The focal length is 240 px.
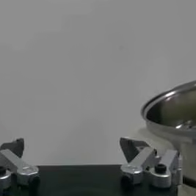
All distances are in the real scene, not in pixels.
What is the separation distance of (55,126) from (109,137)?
0.155m

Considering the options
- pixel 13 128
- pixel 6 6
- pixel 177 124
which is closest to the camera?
pixel 177 124

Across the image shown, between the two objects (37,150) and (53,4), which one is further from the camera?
(37,150)

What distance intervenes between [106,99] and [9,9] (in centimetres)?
35.3

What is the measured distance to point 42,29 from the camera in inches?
24.17

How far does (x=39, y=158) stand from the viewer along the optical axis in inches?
26.49

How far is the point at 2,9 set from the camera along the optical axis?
58.9 centimetres

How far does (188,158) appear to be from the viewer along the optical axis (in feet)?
0.993

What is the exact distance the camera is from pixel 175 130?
0.302 meters

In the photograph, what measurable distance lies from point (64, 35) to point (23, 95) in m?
0.197

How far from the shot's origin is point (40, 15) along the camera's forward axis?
1.992 ft

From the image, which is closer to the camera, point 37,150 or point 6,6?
point 6,6

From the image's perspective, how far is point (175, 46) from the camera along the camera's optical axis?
2.215ft

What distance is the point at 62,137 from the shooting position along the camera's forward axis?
2.207 feet

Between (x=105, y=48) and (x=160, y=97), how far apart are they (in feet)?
0.776

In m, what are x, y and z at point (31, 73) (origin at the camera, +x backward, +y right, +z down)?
(-0.629, -0.178, -0.065)

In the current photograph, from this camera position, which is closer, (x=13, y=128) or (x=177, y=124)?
(x=177, y=124)

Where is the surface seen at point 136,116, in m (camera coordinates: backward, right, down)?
(-0.693, 0.101, 0.050)

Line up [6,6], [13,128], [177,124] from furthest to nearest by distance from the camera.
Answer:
[13,128] > [6,6] > [177,124]

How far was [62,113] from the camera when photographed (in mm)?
660

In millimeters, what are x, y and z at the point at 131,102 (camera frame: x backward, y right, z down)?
(-684, 89, 11)

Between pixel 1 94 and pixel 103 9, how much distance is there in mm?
356

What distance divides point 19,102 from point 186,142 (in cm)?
46.4
